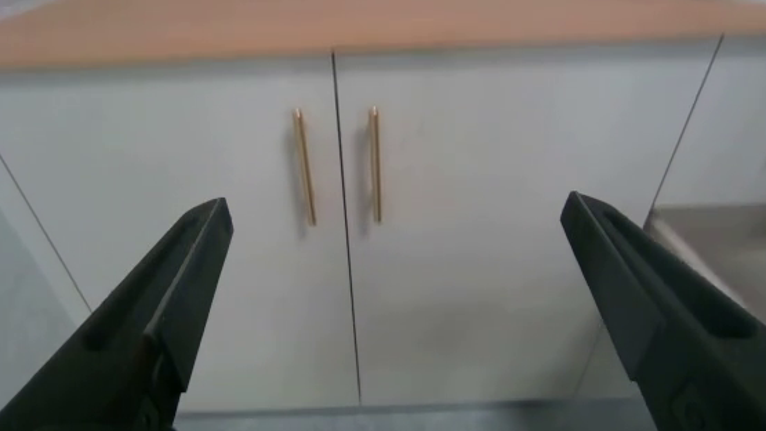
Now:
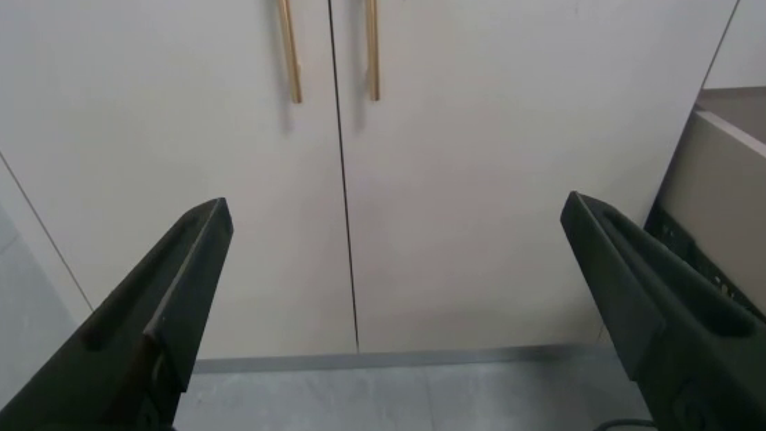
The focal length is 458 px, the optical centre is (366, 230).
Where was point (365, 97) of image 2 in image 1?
[369, 213]
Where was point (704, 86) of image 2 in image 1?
[656, 201]
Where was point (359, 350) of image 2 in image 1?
[361, 402]
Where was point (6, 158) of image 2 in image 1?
[59, 256]
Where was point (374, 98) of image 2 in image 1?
[377, 219]
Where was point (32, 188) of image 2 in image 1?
[80, 279]
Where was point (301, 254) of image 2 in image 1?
[311, 328]
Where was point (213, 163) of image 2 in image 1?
[237, 261]
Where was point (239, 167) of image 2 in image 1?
[259, 264]
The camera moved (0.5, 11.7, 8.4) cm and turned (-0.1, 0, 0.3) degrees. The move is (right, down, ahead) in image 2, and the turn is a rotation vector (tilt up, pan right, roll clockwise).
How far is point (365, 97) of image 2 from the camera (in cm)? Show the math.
Match in image 1: (369, 213)
Lens distortion: small
Corrected for the turn = (369, 213) rotated by (0.1, 0, -0.3) degrees = (369, 212)
Disparity in y = 212 - 97 = 115 px
Pixels from centre = 212 - 230 = -18 px
Depth = (focal length * move down - pixels from centre * move ahead) / disparity = (458 * 11.7 - (-18) * 8.4) / 115 = (5358.6 - (-151.2)) / 115 = 5509.8 / 115 = 47.9 cm
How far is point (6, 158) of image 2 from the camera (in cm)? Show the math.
Match in image 1: (59, 256)
Lens distortion: small
Corrected for the turn = (59, 256) rotated by (0.1, 0, -0.3) degrees = (59, 257)
Disparity in y = 257 - 158 = 99 px
Pixels from centre = 257 - 230 = 27 px
Depth = (focal length * move down - pixels from centre * move ahead) / disparity = (458 * 11.7 - 27 * 8.4) / 99 = (5358.6 - 226.8) / 99 = 5131.8 / 99 = 51.8 cm
